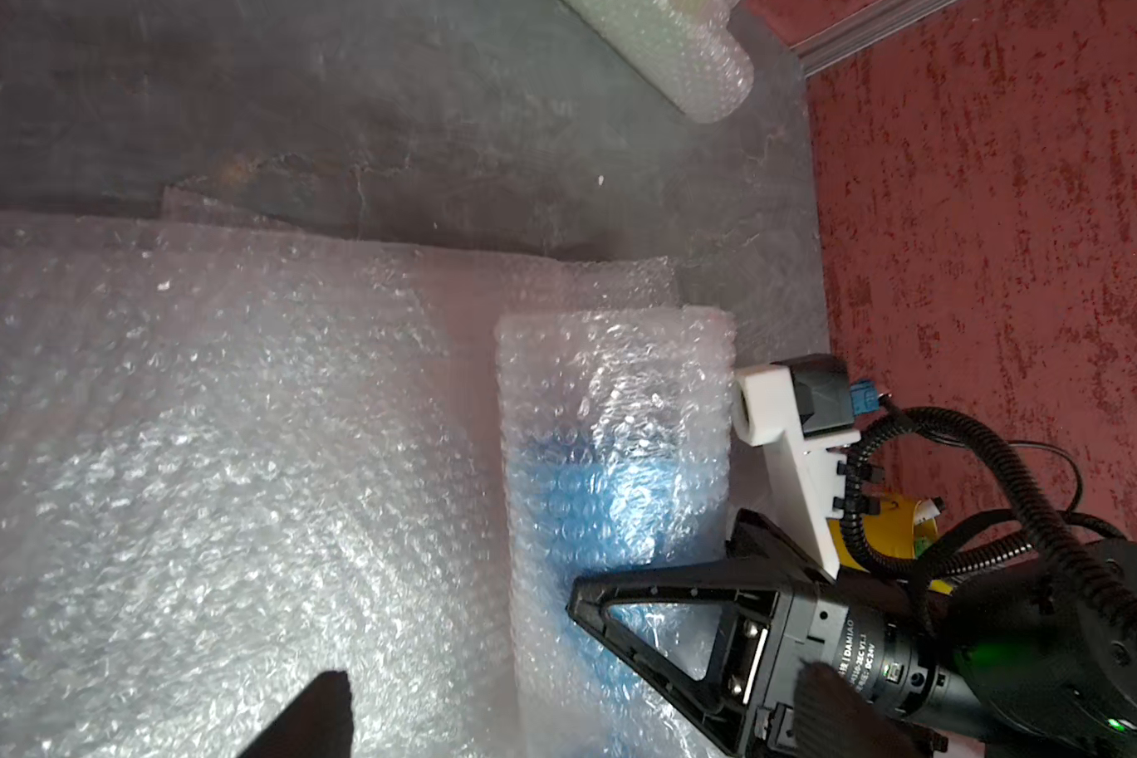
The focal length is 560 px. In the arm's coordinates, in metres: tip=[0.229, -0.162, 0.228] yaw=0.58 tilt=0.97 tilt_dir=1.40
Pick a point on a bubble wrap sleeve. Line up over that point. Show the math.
Bubble wrap sleeve: at (610, 401)
Where the gripper would land: (242, 573)
Error right in the picture ≈ 0.082 m
Error up in the picture ≈ 0.061 m
Picture right, in the arm's axes = (cos(yaw), sin(yaw)) = (cos(0.58), sin(0.58)) = (0.836, 0.548)
Picture up, in the arm's axes = (-sin(yaw), cos(yaw)) = (-0.548, 0.836)
Move = error right × picture right + error up × picture up = 0.082 × (0.836, 0.548) + 0.061 × (-0.548, 0.836) = (0.035, 0.096) m
New position = tip + move = (0.229, -0.162) + (0.035, 0.096) = (0.264, -0.066) m
Length of the move = √(0.035² + 0.096²) = 0.102 m
Lined up to begin with (within 0.02 m)? 0.102 ≥ 0.02, so no
